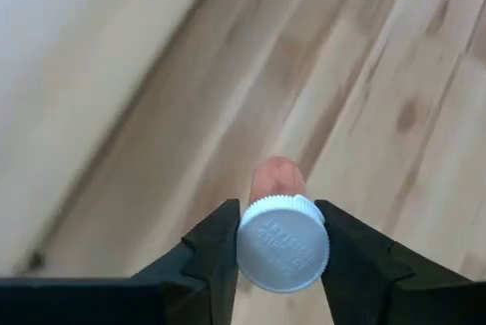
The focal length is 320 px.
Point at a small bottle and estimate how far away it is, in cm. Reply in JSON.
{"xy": [279, 239], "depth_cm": 8.7}
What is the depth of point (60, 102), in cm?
24.6
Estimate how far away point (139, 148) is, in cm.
28.3
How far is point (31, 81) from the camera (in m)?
0.24
